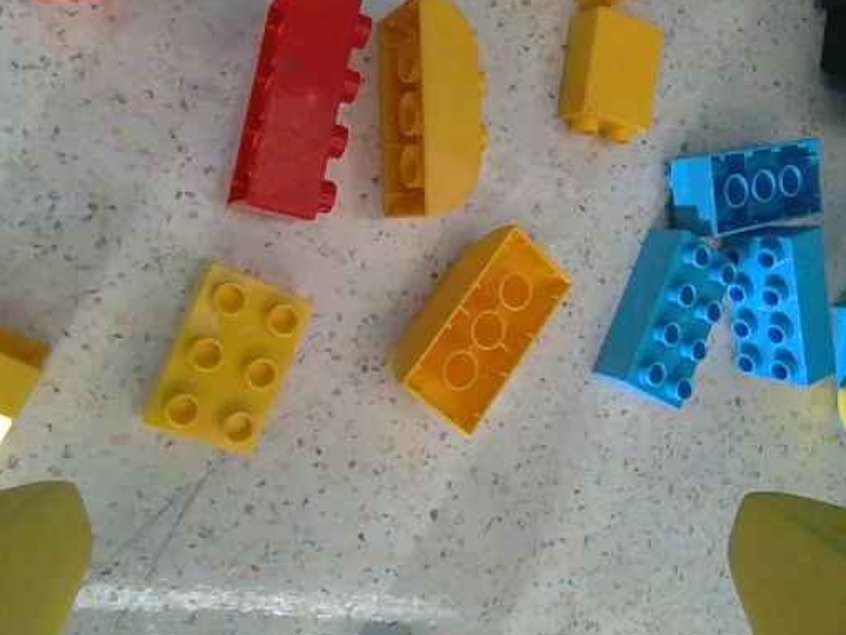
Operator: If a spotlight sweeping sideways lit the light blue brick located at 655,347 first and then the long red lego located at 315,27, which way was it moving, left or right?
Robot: left
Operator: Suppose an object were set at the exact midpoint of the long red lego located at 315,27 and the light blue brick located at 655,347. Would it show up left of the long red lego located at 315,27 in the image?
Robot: no
